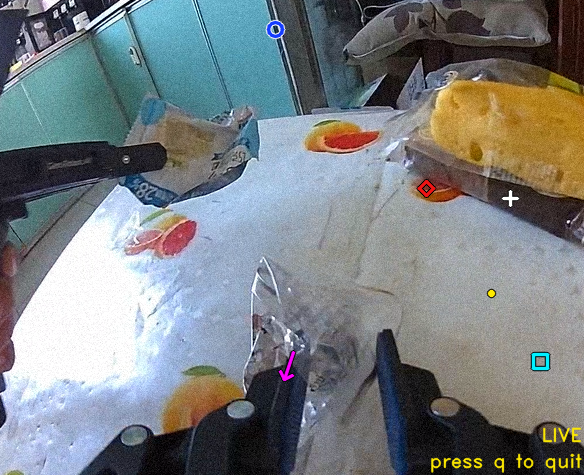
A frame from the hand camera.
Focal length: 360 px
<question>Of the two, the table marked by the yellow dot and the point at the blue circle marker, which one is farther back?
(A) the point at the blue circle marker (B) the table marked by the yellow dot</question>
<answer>A</answer>
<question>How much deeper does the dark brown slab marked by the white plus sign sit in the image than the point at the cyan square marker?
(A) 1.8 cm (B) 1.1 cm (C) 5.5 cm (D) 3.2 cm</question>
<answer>C</answer>
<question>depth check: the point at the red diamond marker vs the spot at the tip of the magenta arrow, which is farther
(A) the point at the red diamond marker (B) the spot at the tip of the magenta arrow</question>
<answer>A</answer>
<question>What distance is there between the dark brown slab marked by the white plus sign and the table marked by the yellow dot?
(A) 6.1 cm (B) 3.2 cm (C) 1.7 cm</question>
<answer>A</answer>
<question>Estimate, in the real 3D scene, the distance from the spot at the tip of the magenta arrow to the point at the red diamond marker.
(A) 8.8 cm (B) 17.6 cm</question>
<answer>B</answer>
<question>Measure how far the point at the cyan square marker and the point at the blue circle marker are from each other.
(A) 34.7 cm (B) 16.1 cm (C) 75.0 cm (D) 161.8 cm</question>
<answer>C</answer>
